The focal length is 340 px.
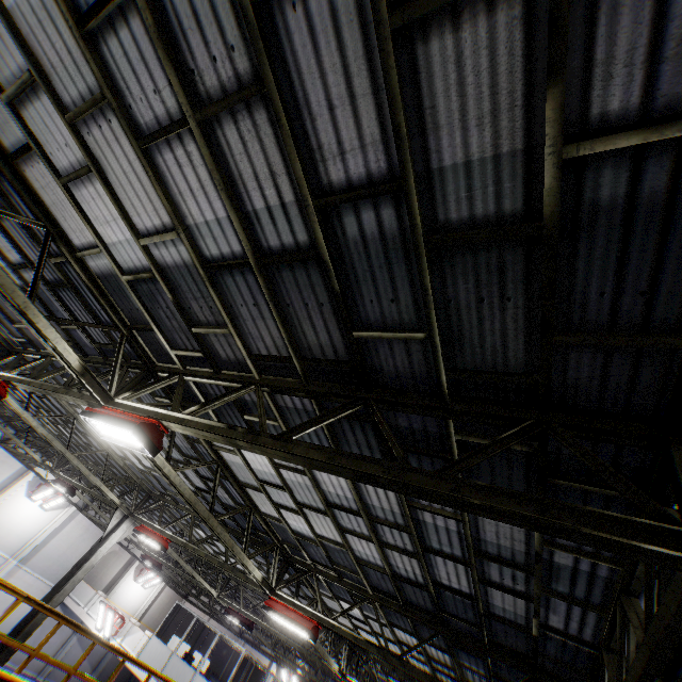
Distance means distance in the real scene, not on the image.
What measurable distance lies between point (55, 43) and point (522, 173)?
15.0 feet

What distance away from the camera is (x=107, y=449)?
13.0m

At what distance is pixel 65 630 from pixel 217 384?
1313 inches

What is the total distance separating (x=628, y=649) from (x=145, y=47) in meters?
8.27

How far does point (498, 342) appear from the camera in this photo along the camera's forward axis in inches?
124

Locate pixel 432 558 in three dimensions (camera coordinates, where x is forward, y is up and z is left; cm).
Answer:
(642, -410, -171)

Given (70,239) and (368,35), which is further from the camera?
(70,239)

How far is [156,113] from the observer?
11.0 ft

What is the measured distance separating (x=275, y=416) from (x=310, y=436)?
0.70 m

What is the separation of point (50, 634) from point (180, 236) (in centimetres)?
776

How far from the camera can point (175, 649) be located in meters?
19.0

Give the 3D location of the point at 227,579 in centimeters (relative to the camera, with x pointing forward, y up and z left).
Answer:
(1823, -1274, 607)

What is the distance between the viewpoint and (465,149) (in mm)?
2389

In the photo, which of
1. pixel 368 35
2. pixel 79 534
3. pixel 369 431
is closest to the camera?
pixel 368 35

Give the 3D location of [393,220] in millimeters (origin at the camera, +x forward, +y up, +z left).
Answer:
(2914, 1034, -451)

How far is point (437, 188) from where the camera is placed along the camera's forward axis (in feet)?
8.57

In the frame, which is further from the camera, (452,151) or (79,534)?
(79,534)

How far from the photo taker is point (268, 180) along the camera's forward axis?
323cm

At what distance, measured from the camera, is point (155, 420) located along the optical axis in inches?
203

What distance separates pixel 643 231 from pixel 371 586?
9.83 m

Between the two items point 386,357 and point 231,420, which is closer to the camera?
point 386,357

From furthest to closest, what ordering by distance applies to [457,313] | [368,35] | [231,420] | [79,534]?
[79,534], [231,420], [457,313], [368,35]

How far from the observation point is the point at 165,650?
19.1m
